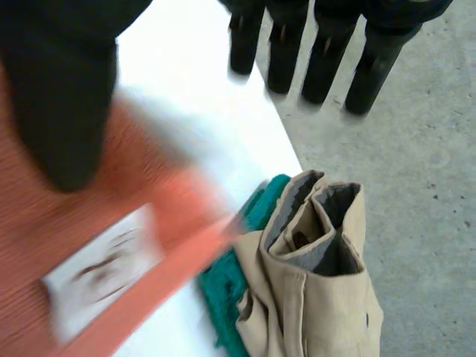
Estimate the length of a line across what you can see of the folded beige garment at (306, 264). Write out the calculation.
Physical span ≈ 7.2 cm
Opposite edges: (242, 267), (363, 262)
Span in pixels = √((363 - 242)² + (267 - 262)²) = 121 px
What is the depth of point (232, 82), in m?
0.41
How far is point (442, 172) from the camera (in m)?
0.52
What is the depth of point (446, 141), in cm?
49.7
